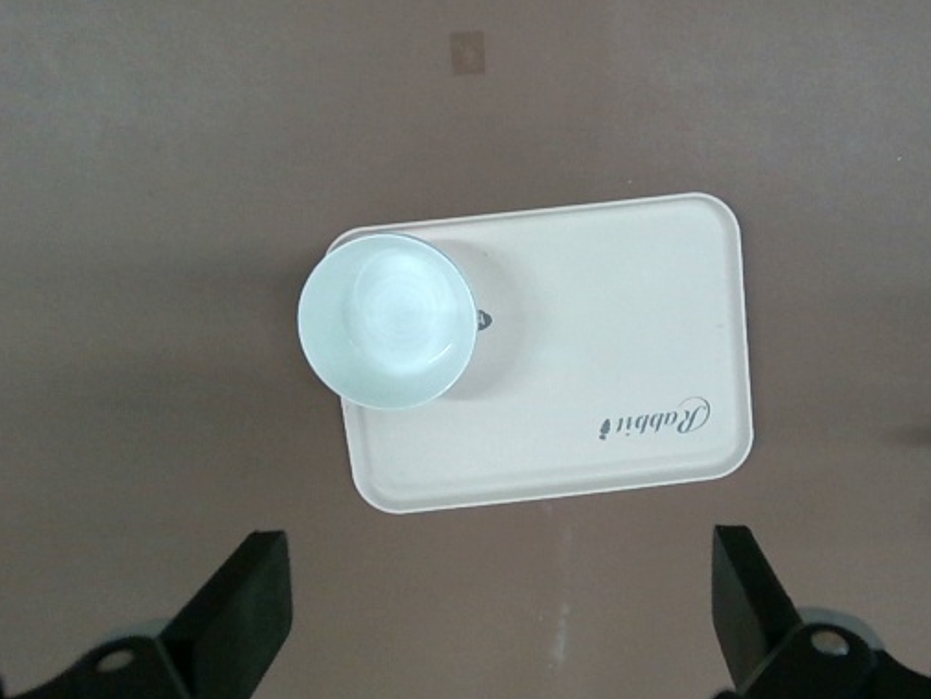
Prompt: Approach-axis distance from fingertips to the tray at (563,355), please. Say it as you would aloud.
Response: Thirty-seven centimetres

Prompt: Say whether the cup at (382,318) is less than 61 centimetres from the pincer tips.
Response: Yes

Prompt: Would the tool's pointing direction hit within 2 centimetres of the tray at (563,355)?
Response: No

